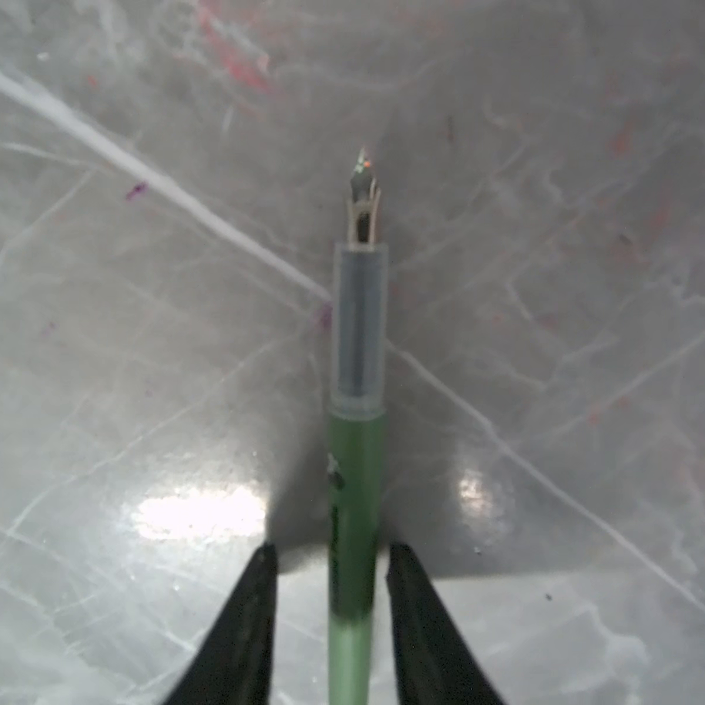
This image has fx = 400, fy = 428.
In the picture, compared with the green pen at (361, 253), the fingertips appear lower.
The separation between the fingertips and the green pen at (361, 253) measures 6.9 cm.
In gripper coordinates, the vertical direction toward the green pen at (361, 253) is up.
